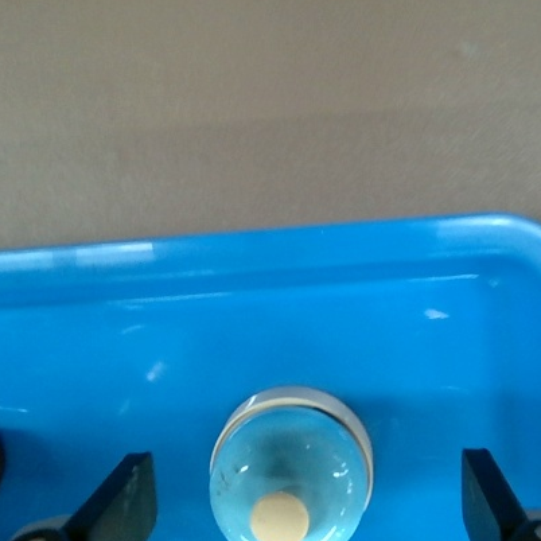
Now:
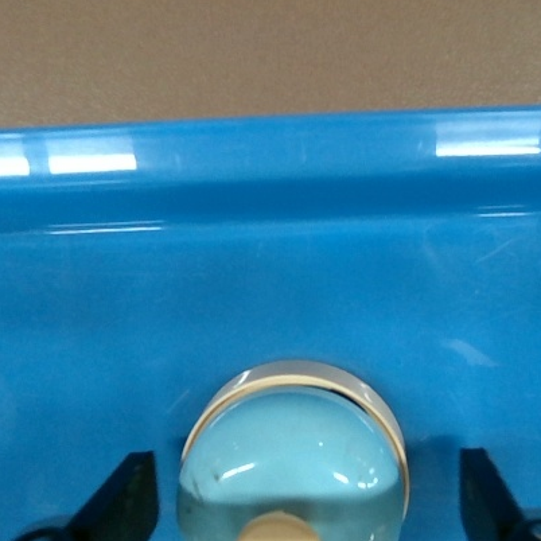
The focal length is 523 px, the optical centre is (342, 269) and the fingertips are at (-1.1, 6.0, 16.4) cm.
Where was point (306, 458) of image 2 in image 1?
[298, 457]
